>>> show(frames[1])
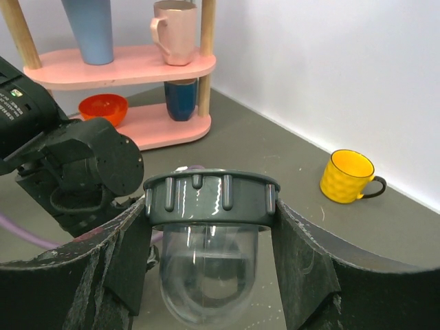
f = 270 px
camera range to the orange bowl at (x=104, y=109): 0.666 m.
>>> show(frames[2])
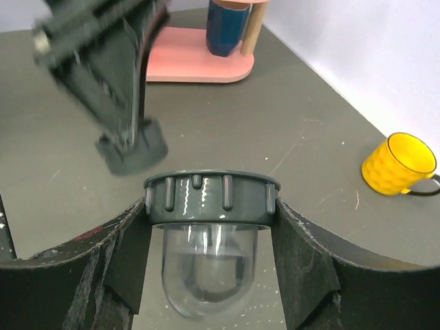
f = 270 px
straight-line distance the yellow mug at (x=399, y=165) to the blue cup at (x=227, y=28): 0.410 m.
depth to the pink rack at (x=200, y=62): 0.584 m.
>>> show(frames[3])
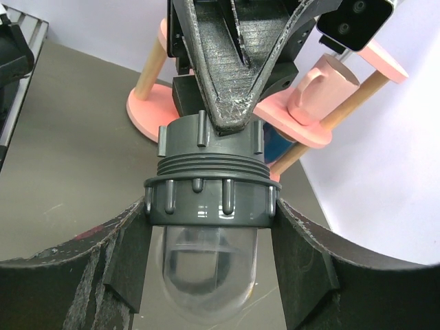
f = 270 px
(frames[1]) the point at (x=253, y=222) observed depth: 0.113 m.
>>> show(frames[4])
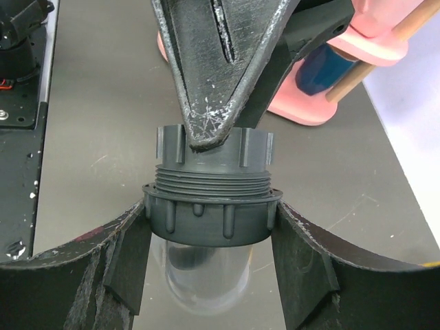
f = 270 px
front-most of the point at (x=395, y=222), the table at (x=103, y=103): The table at (x=103, y=103).
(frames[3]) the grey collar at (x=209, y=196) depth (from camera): 0.110 m.
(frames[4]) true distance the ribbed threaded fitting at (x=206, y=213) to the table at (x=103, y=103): 0.384 m.
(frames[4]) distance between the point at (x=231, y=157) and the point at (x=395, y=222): 0.559 m.
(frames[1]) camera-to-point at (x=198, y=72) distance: 0.577 m.
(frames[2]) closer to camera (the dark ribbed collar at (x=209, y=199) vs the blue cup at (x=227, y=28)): The dark ribbed collar.
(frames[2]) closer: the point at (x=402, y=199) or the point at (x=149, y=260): The point at (x=149, y=260).
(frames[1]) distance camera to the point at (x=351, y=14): 0.579 m.
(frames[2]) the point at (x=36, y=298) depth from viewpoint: 0.051 m.
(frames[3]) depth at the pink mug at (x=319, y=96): 0.453 m.
